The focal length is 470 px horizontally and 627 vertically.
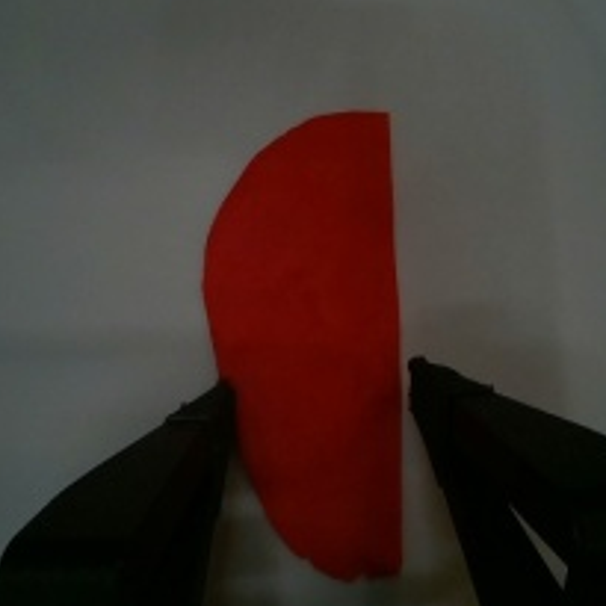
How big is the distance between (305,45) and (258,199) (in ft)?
0.150

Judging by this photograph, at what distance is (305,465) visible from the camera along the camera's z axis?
0.141 meters

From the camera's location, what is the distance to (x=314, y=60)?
161mm

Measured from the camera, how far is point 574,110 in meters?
0.168

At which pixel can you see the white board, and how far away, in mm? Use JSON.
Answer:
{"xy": [560, 208], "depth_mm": 162}

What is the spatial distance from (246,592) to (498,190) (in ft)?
0.428

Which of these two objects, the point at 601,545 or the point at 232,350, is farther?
the point at 232,350

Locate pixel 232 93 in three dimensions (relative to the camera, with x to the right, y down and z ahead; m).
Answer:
(-0.024, -0.053, 0.157)

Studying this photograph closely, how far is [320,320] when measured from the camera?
0.146m

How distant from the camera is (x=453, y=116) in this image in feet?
0.535

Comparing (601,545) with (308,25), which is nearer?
(601,545)

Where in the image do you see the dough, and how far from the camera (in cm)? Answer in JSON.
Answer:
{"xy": [314, 297], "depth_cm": 14.7}

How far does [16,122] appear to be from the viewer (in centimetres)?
15.0

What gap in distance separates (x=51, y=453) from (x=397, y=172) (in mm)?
129

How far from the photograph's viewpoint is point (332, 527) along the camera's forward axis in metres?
0.139

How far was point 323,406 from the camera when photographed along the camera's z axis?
0.143 m

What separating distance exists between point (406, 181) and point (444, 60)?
3.8 centimetres

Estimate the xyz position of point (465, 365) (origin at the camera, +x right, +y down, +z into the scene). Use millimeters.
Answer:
(54, 16, 153)
